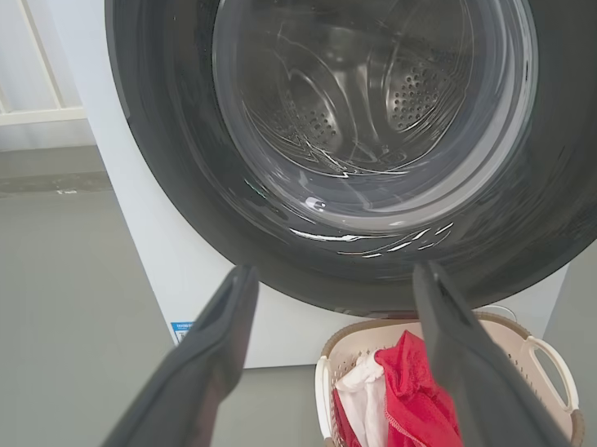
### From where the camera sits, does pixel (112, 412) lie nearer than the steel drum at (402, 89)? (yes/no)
No

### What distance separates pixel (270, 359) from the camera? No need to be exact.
About 67 cm.

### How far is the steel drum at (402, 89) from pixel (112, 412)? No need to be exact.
66 cm

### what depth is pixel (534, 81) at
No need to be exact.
Around 41 cm.

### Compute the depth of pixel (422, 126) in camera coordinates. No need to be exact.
Pixel (422, 126) sits about 49 cm away.

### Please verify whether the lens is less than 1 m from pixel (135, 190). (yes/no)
Yes

